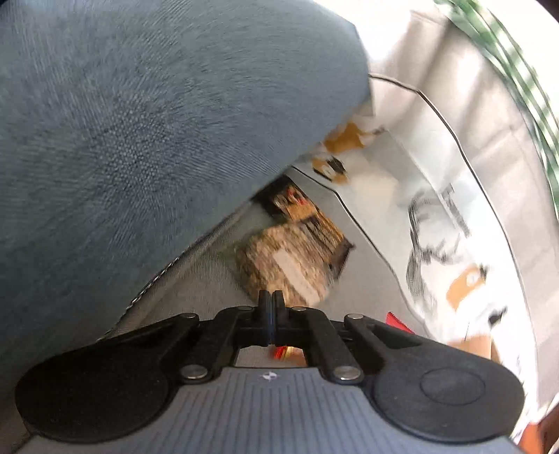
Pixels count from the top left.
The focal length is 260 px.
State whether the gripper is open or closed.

The gripper looks closed, with its narrow tips together.

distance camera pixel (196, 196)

0.076 m

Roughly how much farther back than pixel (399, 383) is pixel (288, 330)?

0.051 m

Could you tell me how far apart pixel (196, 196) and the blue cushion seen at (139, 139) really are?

0.029 m

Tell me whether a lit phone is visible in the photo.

No, there is no lit phone in view.

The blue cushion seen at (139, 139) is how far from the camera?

0.050 m

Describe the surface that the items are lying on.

A cluttered pale grey surface

